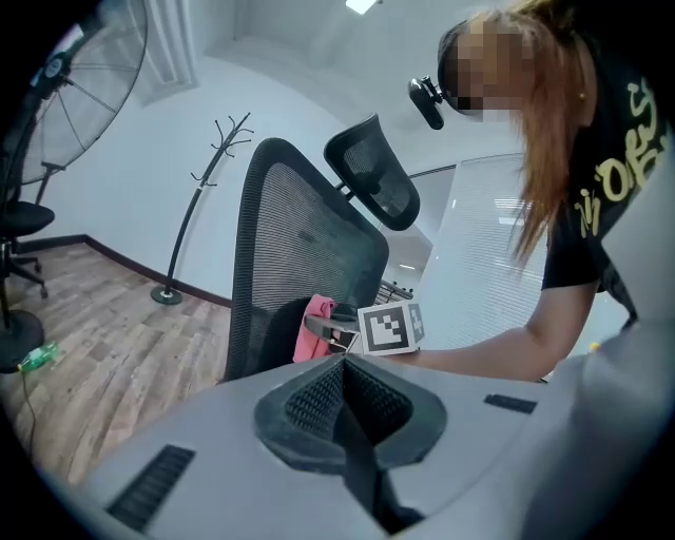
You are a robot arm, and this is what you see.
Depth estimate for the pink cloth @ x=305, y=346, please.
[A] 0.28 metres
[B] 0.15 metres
A
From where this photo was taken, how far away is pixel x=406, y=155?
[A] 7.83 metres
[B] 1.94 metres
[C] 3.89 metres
B
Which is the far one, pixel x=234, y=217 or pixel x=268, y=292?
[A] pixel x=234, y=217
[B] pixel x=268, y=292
A
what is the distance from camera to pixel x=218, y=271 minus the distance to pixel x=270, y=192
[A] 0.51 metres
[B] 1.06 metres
B
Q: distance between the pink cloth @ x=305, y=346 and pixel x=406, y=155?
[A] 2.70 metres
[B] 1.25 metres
A
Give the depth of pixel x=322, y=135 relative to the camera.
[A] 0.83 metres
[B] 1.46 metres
B
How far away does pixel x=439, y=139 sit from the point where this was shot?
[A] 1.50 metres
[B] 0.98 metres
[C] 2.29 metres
A
